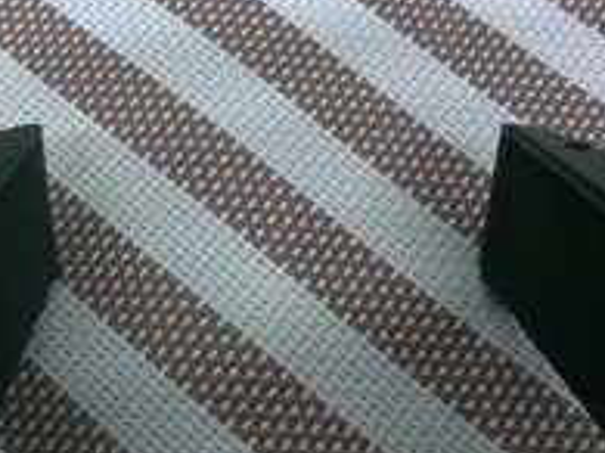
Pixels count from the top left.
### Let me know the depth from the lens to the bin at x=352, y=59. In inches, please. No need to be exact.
Not in this picture

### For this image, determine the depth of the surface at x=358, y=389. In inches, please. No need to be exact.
Roughly 4 in

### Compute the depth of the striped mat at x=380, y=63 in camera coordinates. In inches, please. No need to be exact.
Roughly 5 in

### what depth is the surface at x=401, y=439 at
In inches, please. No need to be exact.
Roughly 4 in

